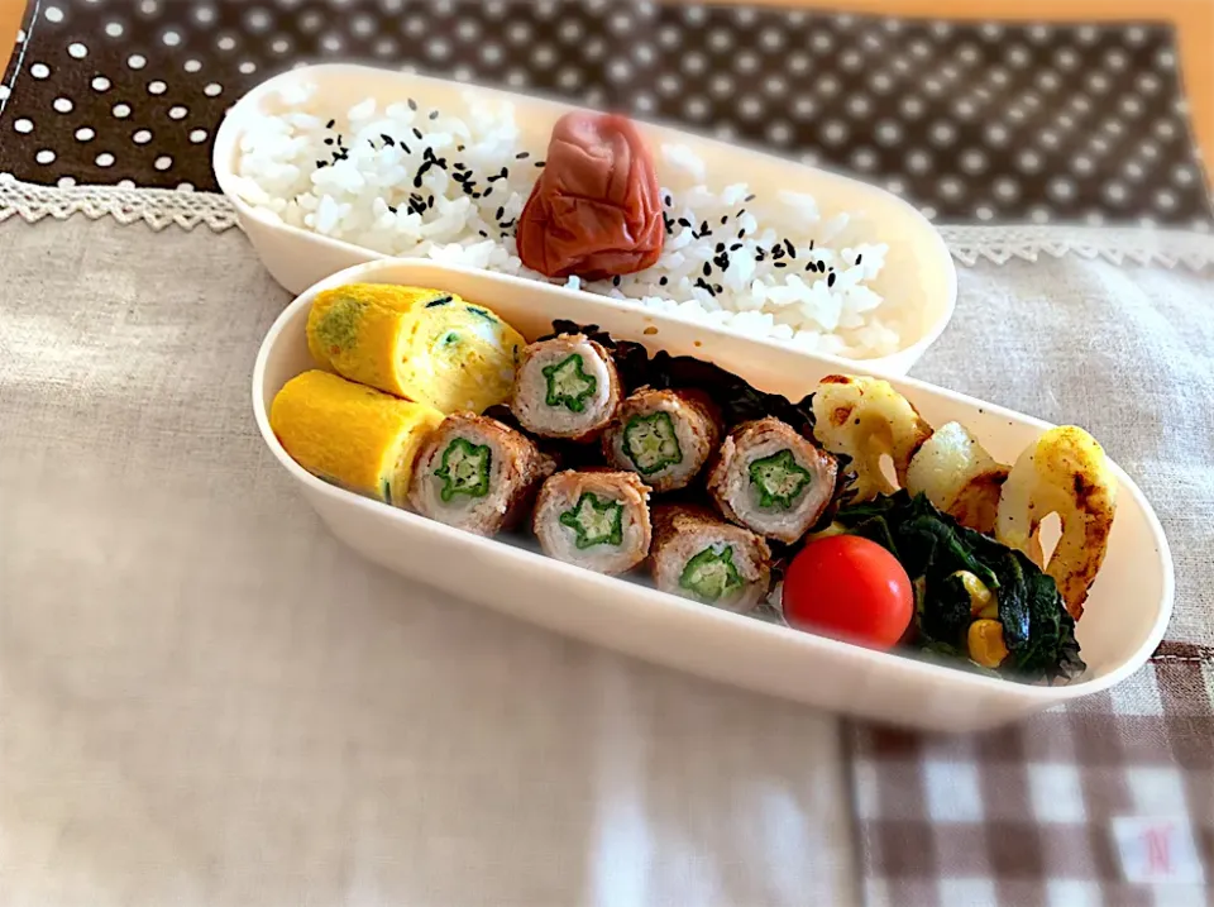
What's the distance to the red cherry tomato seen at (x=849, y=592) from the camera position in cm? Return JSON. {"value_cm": 32.7}
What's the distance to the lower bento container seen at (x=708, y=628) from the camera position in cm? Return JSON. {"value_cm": 33.2}
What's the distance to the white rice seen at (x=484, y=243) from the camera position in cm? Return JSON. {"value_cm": 41.9}
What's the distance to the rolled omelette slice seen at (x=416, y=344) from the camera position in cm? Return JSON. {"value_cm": 35.5}
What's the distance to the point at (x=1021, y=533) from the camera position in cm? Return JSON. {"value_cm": 34.1}
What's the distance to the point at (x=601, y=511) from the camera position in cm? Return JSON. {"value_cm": 34.0}
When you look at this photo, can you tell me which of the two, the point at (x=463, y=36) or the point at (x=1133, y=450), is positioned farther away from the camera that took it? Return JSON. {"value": "point at (x=463, y=36)"}
